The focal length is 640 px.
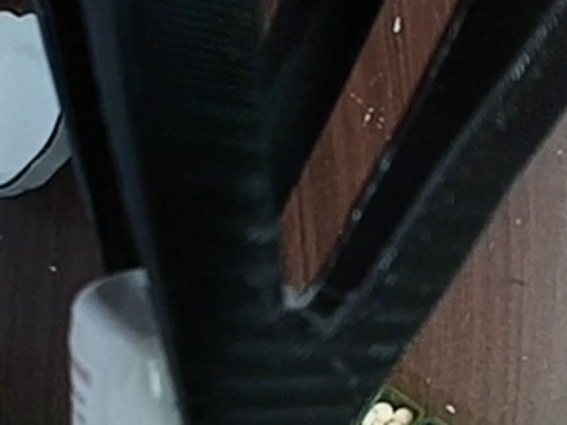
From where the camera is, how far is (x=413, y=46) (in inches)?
14.73

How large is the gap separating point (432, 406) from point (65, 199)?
271 mm

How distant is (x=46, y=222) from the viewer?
41.8cm

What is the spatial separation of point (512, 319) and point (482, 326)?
0.057 ft

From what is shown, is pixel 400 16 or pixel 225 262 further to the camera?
pixel 400 16

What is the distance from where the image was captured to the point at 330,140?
377 millimetres

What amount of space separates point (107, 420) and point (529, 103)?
0.052 meters

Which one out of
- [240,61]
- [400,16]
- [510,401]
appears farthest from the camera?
[400,16]

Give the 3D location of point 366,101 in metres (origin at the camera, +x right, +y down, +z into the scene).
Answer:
(0.050, -0.065, 0.376)

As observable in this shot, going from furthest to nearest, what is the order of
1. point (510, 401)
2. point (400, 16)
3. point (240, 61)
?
1. point (400, 16)
2. point (510, 401)
3. point (240, 61)

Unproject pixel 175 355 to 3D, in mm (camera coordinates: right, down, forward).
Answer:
(-9, 12, 51)

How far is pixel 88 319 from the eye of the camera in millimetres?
67

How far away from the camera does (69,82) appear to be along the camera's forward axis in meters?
0.079

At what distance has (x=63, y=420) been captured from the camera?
387mm

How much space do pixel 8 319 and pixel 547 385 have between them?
1.137 feet

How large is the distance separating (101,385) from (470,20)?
0.170 ft

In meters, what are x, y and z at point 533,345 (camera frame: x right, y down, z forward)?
(0.136, 0.071, 0.326)

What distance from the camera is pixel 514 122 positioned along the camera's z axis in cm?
5.4

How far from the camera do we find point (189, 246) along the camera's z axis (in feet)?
0.151

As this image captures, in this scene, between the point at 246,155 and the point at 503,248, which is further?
the point at 503,248

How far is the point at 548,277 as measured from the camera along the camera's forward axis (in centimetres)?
33.0

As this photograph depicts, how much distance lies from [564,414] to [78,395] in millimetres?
315
